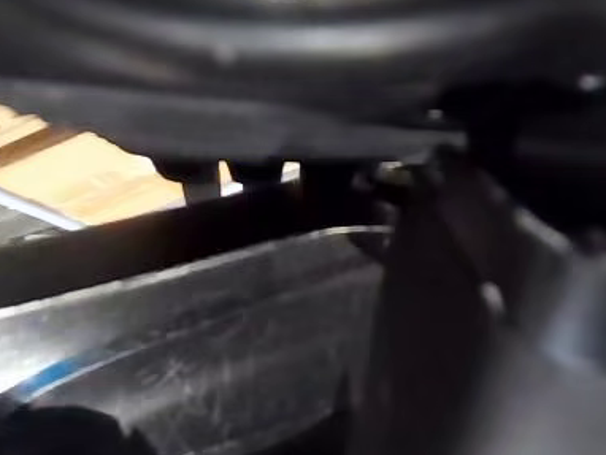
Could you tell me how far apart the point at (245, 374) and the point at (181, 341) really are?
3.5 cm.
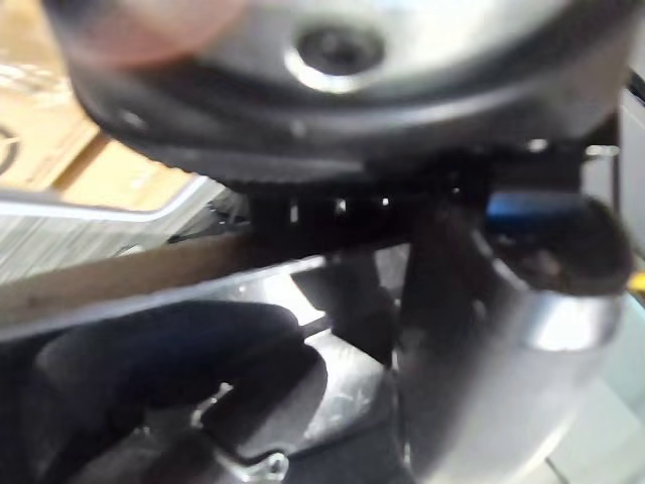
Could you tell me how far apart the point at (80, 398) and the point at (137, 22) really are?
7.9 cm.
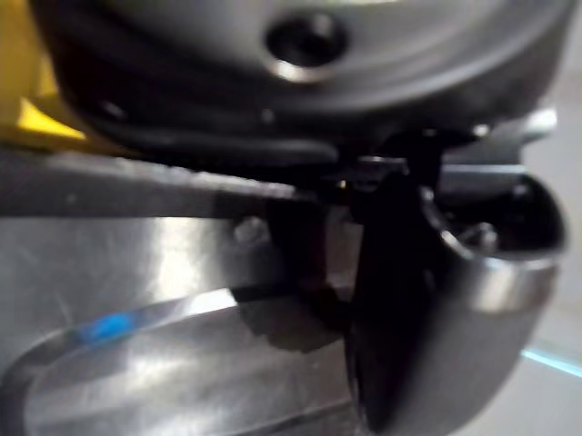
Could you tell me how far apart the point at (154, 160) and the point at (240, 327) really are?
5.4 cm.
